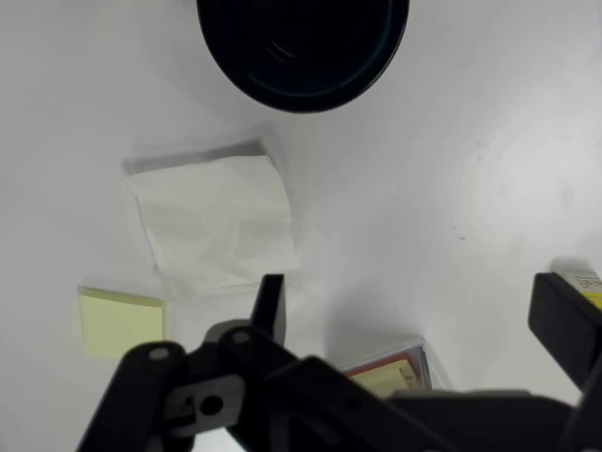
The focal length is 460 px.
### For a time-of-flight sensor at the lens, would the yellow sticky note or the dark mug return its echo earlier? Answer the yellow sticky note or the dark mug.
The dark mug.

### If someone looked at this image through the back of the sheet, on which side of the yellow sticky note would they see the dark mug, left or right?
Left.

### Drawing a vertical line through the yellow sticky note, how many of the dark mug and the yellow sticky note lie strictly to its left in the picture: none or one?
None.

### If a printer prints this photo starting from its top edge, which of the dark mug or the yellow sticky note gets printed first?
The dark mug.

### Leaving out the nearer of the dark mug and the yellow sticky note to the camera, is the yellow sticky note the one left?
Yes.

